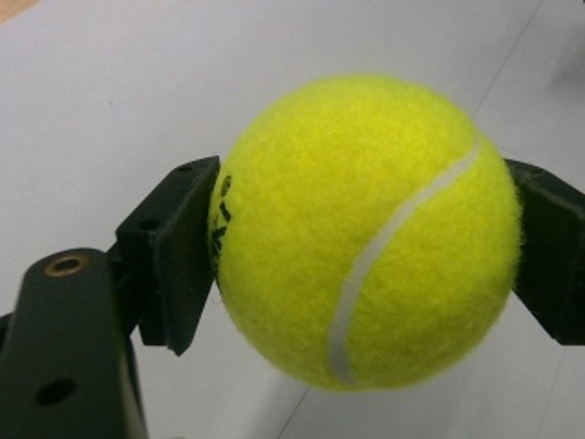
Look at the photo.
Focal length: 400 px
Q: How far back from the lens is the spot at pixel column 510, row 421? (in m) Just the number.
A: 0.160
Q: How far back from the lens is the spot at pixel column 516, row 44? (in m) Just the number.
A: 0.274
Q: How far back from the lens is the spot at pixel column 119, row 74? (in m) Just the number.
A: 0.260
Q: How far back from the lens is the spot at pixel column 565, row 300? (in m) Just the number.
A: 0.074
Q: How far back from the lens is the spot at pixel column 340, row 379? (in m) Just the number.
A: 0.066
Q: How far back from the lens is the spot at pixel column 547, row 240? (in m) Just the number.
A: 0.080
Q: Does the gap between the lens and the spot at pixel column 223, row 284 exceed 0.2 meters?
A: No
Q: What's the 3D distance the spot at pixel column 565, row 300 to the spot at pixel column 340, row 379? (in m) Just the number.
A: 0.048
